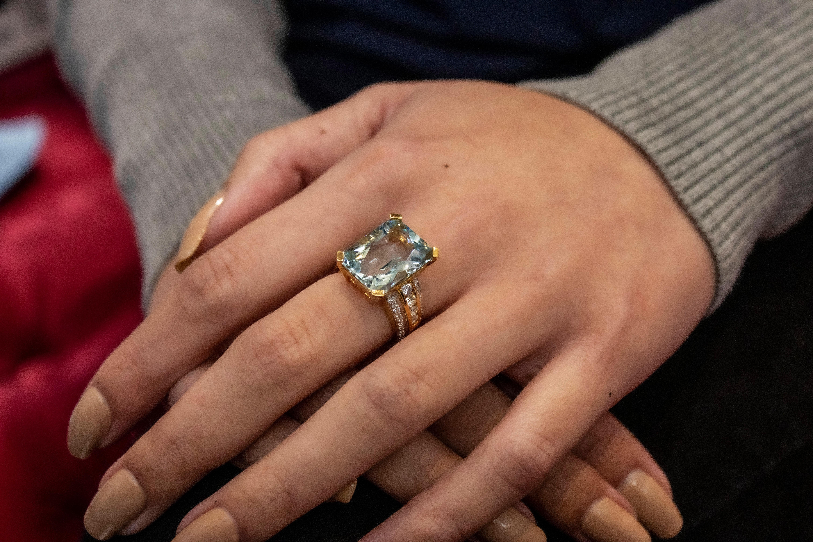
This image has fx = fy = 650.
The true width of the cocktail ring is 1.9 centimeters.
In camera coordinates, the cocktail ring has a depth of 13.1 centimeters.
